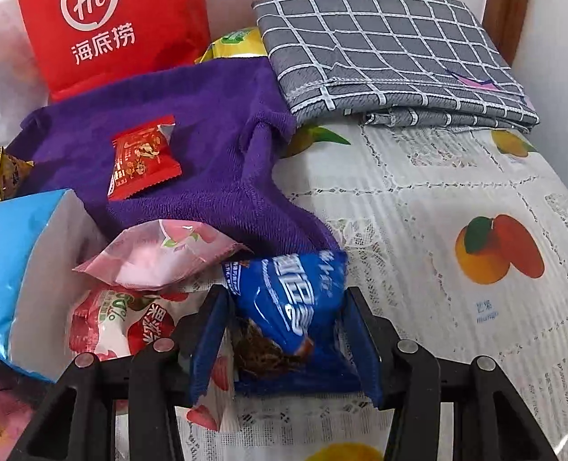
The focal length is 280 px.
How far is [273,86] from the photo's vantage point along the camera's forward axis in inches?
7.73

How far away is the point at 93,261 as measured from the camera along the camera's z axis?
0.10 metres

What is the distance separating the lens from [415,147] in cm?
19.8

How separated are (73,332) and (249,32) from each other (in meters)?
0.33

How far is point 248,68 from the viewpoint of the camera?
0.765 ft

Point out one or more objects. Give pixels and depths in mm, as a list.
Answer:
- fruit-print table [459, 195]: 164 mm
- purple towel [207, 141]: 199 mm
- blue snack packet [288, 303]: 102 mm
- pink packet [162, 256]: 108 mm
- red packet [142, 157]: 167 mm

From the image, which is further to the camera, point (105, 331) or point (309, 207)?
point (309, 207)

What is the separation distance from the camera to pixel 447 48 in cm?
25.0

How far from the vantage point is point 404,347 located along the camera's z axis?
0.07 metres

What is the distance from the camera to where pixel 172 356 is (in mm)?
70

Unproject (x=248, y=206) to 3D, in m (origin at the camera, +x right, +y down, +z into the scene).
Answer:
(-0.015, -0.010, 0.115)

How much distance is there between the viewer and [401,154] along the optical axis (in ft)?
0.63

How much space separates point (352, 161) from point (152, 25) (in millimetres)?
256

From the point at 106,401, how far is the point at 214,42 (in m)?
0.33

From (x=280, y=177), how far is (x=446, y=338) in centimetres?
13.6

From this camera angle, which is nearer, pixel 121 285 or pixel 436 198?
pixel 121 285

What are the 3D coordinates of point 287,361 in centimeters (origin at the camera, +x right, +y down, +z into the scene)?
(0.1, 5.1, 9.9)

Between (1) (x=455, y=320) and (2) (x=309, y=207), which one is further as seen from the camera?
(2) (x=309, y=207)
